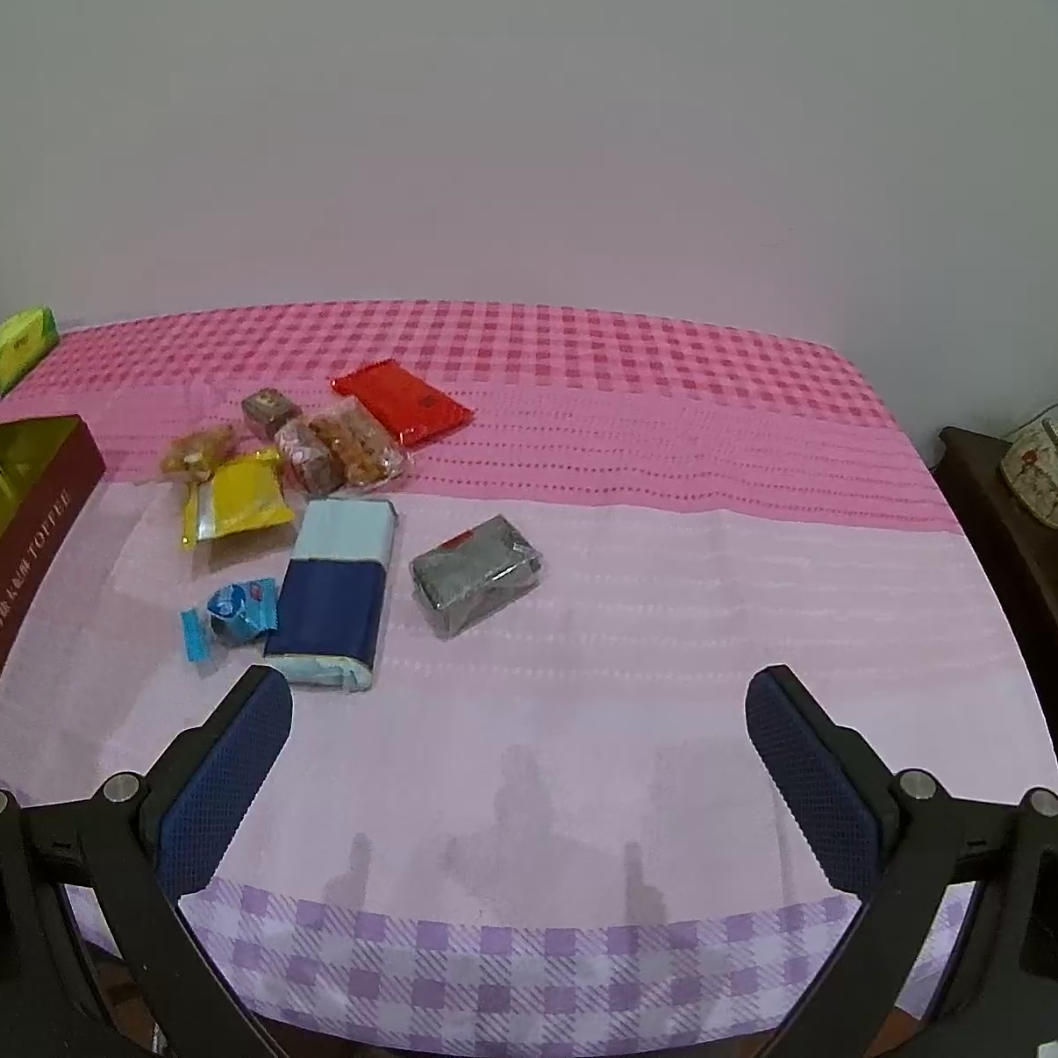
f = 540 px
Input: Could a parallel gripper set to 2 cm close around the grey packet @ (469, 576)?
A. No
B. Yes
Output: A
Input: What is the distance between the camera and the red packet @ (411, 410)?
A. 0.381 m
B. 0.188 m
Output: A
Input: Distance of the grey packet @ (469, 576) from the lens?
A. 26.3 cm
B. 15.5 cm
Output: A
